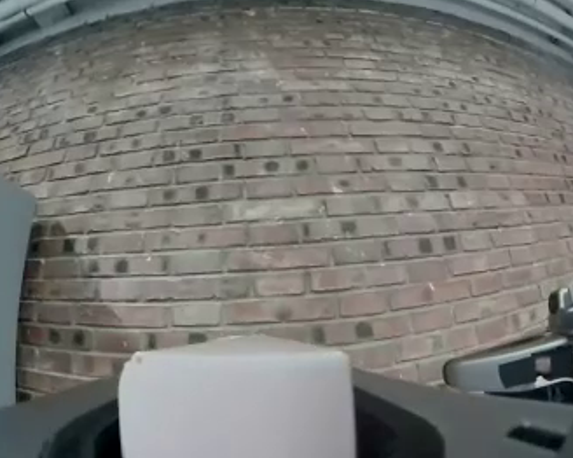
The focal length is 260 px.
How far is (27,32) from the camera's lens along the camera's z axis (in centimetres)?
82.3

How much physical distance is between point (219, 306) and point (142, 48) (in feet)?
3.193

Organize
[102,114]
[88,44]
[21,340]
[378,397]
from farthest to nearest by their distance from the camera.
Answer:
[88,44] > [102,114] > [21,340] > [378,397]

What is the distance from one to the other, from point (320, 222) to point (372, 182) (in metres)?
0.187

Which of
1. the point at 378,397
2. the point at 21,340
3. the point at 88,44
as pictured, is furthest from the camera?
the point at 88,44

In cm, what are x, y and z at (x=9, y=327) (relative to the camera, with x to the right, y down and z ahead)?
(-58.8, 21.9, 35.8)

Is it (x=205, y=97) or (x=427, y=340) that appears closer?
(x=427, y=340)

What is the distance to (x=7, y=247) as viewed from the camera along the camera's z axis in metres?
0.381

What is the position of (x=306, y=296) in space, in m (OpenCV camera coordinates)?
(0.046, 0.146, 0.569)

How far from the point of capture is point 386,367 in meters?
0.538

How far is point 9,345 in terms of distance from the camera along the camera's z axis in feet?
1.143

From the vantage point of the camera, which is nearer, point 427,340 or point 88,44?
point 427,340

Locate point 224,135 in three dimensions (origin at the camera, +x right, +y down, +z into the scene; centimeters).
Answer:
(-16.2, -25.6, 68.0)

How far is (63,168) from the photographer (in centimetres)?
59.1

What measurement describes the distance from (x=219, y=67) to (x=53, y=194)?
0.655 meters

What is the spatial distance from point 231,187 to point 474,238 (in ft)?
2.171

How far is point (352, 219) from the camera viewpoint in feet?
2.105

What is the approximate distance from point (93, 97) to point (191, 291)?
2.456 feet

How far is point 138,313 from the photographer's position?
504 mm

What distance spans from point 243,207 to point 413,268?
431 millimetres

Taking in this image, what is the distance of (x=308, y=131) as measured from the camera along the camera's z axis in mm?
713

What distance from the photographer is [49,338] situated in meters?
0.444
